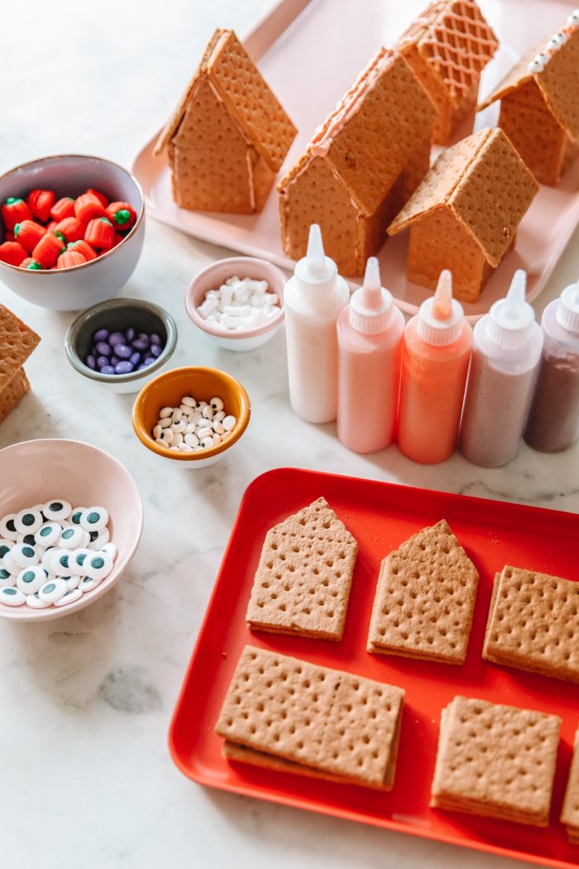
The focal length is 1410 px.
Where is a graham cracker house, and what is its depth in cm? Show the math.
Pixel: (360, 166)
Edge pixels: (299, 258), (409, 69)
Size in the image = √((409 - 299)² + (258 - 69)²) = 219 px
True size ≈ 14.5 cm
Distance from the camera = focal length · true size / size in the image = 1410 · 14.5 / 219 = 93.4 cm
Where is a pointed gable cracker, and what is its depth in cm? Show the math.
Pixel: (303, 574)
Edge pixels: (286, 631), (327, 501)
Size in the image = √((327 - 286)² + (631 - 501)²) = 136 px
True size ≈ 8.0 cm
Distance from the camera = focal length · true size / size in the image = 1410 · 8.0 / 136 = 82.9 cm
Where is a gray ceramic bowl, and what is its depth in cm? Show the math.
Pixel: (117, 324)
Edge pixels: (65, 349), (176, 328)
Size in the image = √((176 - 65)² + (349 - 328)²) = 113 px
True size ≈ 7.4 cm
Distance from the camera = focal length · true size / size in the image = 1410 · 7.4 / 113 = 92.3 cm
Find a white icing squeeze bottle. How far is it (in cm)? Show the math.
Pixel: (313, 331)
Edge pixels: (312, 421), (315, 223)
Size in the image = √((315 - 312)² + (421 - 223)²) = 198 px
True size ≈ 12.0 cm
Distance from the camera = focal length · true size / size in the image = 1410 · 12.0 / 198 = 85.5 cm
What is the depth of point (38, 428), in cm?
92.7
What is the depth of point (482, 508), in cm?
85.9
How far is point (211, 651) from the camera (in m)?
0.816
